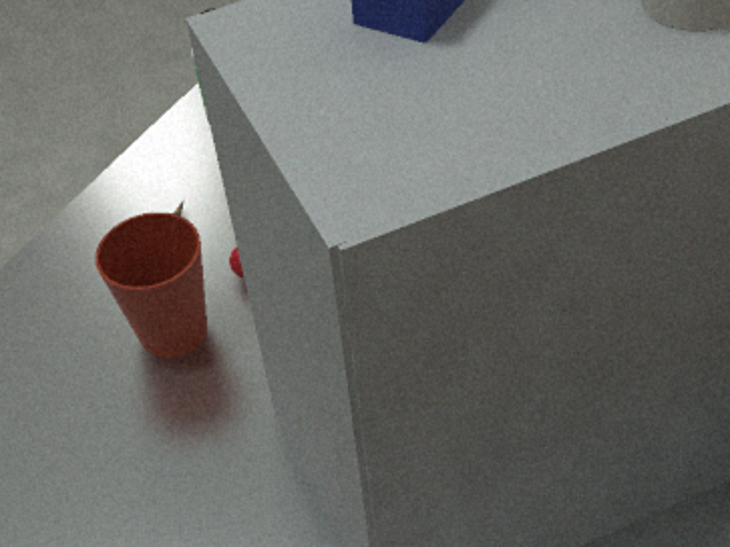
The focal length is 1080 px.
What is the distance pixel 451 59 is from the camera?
579 mm

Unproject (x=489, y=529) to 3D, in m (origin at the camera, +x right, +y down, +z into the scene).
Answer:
(0.084, 0.174, 0.737)

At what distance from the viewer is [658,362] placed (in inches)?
26.70

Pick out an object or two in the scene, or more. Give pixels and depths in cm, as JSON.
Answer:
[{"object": "cup", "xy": [151, 260], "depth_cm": 96.5}]

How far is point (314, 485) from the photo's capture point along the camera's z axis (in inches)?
33.07

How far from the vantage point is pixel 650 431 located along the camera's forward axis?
0.736 m

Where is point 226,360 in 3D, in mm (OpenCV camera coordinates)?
(-124, 79, 956)

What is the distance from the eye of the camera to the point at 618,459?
2.442 ft

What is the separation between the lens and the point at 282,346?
2.410 ft

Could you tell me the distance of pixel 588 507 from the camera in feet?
2.546

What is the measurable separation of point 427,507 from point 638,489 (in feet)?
0.621

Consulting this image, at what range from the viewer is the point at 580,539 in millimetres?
808
